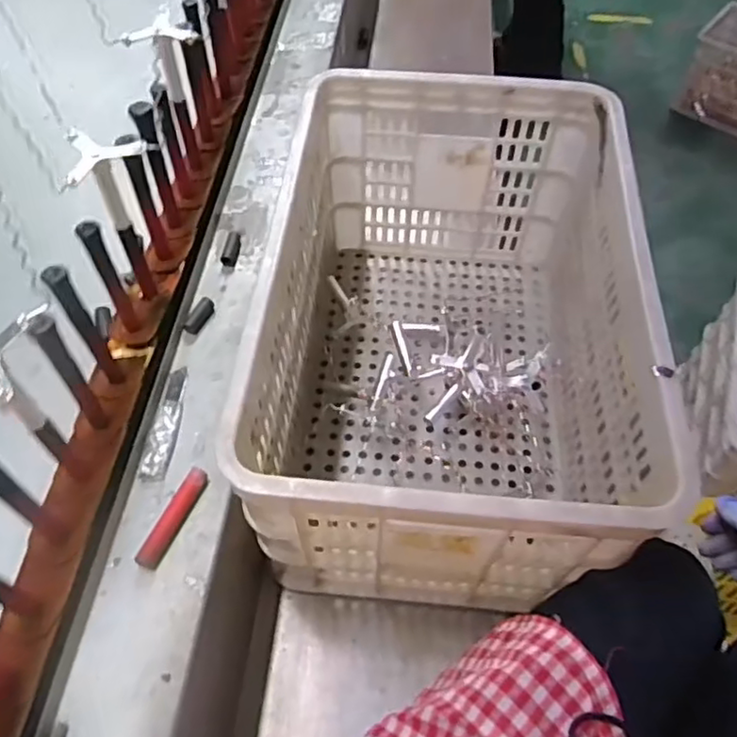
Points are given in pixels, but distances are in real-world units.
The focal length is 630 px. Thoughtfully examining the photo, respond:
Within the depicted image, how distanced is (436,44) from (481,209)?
712mm

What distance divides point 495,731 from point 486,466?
0.346 m

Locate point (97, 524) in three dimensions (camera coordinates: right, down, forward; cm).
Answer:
(-23.2, 13.3, 54.2)

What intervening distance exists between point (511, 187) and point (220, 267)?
41.8cm

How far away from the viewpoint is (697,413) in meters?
1.430

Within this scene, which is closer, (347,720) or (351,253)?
(347,720)

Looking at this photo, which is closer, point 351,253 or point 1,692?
point 1,692

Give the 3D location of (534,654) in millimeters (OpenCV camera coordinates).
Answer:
(130, 224, 497)

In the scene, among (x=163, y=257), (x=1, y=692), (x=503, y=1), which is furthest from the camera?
(x=503, y=1)

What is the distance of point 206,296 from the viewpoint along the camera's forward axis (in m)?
0.698

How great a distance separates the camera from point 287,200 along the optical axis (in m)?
0.635

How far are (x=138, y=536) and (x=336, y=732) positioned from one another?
0.292 m

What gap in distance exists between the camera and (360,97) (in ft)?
2.538

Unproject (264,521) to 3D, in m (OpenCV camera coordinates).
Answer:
(-0.088, 0.130, 0.539)

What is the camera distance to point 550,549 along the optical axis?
1.729 ft

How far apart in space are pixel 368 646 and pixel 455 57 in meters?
1.214

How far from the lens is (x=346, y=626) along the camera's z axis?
689mm

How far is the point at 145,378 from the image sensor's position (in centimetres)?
62.1

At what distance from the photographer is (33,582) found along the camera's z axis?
19.80 inches

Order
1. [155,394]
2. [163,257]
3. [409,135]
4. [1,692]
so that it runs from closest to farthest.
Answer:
[1,692] < [155,394] < [163,257] < [409,135]

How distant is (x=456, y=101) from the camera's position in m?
0.767

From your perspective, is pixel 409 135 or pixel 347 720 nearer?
pixel 347 720

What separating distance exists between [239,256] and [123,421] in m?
0.247
